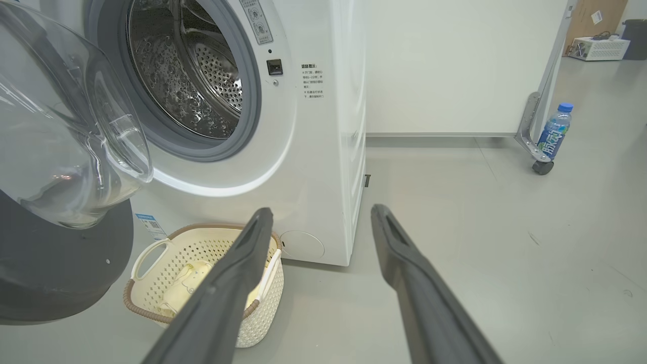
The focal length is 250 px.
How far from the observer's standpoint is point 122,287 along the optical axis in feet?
2.037

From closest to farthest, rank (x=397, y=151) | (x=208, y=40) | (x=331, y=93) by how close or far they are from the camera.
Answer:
(x=331, y=93) < (x=208, y=40) < (x=397, y=151)

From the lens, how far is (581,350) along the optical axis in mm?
407

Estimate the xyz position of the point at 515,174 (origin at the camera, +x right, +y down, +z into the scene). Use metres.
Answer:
(0.651, -0.016, 0.835)

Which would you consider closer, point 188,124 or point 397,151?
point 188,124

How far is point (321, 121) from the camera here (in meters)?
0.378

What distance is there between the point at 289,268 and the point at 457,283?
38.0cm

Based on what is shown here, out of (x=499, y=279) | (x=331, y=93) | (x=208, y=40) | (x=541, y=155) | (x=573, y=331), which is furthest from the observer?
(x=541, y=155)

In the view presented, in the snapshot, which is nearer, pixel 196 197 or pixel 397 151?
pixel 196 197

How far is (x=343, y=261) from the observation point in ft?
1.853

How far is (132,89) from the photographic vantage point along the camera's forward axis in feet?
1.553

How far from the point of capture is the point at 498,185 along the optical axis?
800 millimetres

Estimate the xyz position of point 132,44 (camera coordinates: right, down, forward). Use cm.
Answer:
(-36.6, -26.2, 47.3)

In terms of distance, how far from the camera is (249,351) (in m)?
0.475

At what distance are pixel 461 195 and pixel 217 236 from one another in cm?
70.9

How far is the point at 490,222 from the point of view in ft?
2.218

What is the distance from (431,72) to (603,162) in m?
0.682

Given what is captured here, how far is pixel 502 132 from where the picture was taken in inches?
37.11

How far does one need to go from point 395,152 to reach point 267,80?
2.540 ft

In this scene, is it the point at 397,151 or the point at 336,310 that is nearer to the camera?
the point at 336,310

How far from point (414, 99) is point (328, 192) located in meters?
0.671

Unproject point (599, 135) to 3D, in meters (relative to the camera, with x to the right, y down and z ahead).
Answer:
(1.141, -0.182, 0.982)

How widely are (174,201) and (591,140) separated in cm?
148.4
